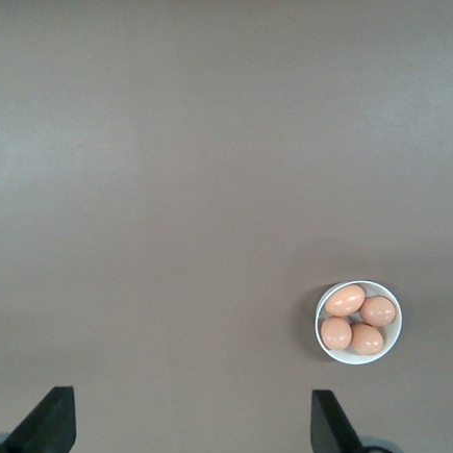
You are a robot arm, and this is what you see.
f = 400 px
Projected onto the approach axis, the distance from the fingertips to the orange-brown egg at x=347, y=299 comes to 38.0 cm.
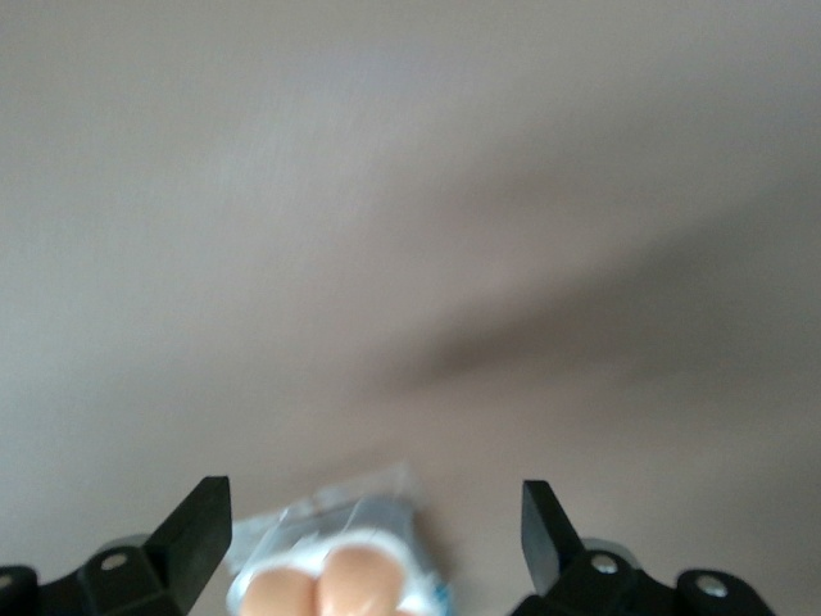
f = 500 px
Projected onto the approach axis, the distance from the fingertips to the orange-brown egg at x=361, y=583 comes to 6.6 cm.
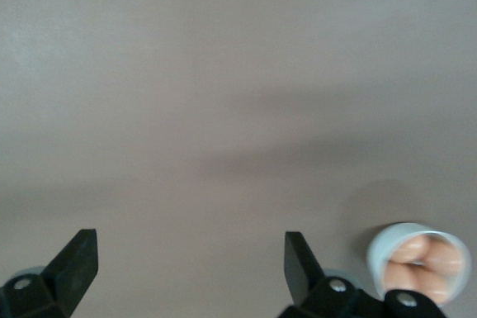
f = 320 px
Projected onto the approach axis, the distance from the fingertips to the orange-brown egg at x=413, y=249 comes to 23.5 cm.
